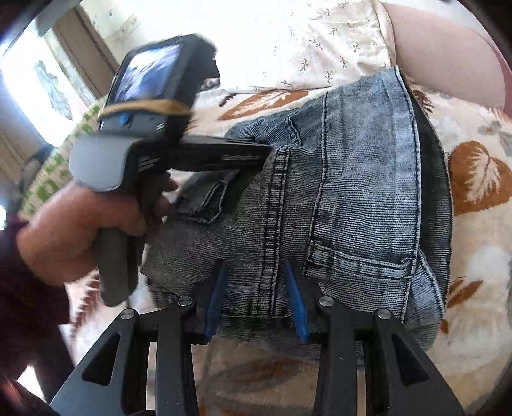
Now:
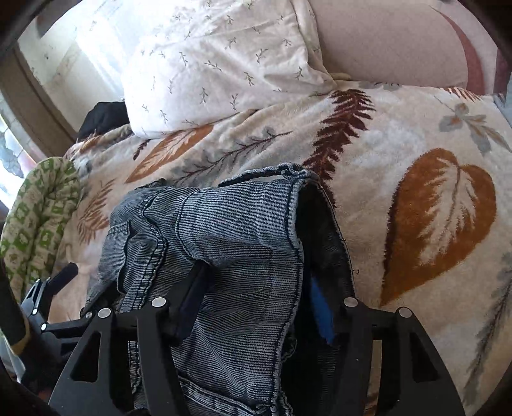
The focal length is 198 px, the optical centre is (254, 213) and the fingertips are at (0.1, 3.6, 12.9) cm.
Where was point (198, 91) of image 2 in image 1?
[300, 61]
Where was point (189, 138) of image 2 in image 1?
[285, 96]
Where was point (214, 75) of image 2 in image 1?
[315, 52]
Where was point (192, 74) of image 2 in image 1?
[297, 46]
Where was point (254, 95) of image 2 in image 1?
[345, 75]
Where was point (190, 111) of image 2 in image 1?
[290, 74]
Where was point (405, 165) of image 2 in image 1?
[455, 144]
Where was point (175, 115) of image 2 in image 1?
[275, 75]
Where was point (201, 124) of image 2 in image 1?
[295, 88]
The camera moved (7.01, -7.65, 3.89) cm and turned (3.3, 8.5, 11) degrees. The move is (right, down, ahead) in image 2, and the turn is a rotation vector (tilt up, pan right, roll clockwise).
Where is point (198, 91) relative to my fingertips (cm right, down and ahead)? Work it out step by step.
Same point in image 1: (300, 61)
Lens distortion: too large to triangulate
Depth ≈ 23.5 cm
Right of the camera ≈ -7.9 cm
Down from the camera ≈ -17.5 cm
Offset = (right, down, depth) - fingertips = (-7.9, -17.5, 23.5) - (0.1, 3.6, 12.9) = (-8.0, -21.1, 10.6) cm
Between the fingers? no
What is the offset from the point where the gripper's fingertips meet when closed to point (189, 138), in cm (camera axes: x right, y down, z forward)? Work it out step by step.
Same point in image 1: (285, 96)
Lens distortion: too large to triangulate
Depth ≈ 27.4 cm
Right of the camera ≈ -9.9 cm
Down from the camera ≈ -11.5 cm
Offset = (right, down, depth) - fingertips = (-9.9, -11.5, 27.4) - (0.1, 3.6, 12.9) = (-10.0, -15.1, 14.5) cm
Between the fingers? no
